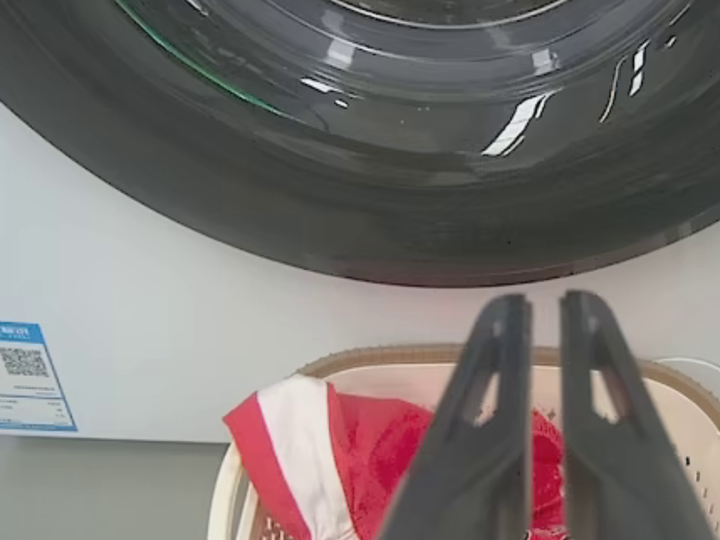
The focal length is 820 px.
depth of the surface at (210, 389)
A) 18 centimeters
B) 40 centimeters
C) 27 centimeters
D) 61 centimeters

D

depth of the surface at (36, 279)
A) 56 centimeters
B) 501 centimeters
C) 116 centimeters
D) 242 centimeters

A

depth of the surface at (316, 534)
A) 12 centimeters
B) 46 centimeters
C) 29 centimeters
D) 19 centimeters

B

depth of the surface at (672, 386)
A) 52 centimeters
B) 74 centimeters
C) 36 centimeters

A

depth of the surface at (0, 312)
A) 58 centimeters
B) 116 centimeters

A

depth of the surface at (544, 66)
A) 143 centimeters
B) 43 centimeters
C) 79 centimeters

B

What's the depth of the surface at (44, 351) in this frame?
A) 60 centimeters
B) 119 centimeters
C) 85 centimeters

A

